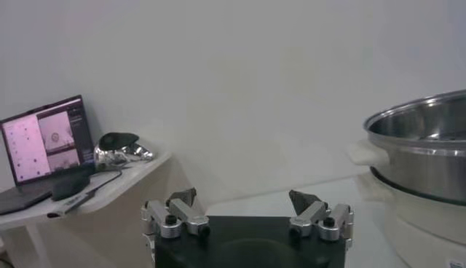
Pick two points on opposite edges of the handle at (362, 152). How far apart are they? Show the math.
Actual size ~ 6.0 cm
Edge pixels: (346, 151), (388, 154)
Size in the image = sqrt((388 - 346)**2 + (154 - 151)**2) = 42 px
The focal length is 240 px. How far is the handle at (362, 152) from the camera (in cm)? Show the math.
Depth = focal length * actual size / size in the image = 240 * 6.0 / 42 = 34.3 cm
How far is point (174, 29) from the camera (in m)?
0.733
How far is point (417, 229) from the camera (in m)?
0.310
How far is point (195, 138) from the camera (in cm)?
78.0
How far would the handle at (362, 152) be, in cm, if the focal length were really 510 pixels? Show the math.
Depth = focal length * actual size / size in the image = 510 * 6.0 / 42 = 72.9 cm
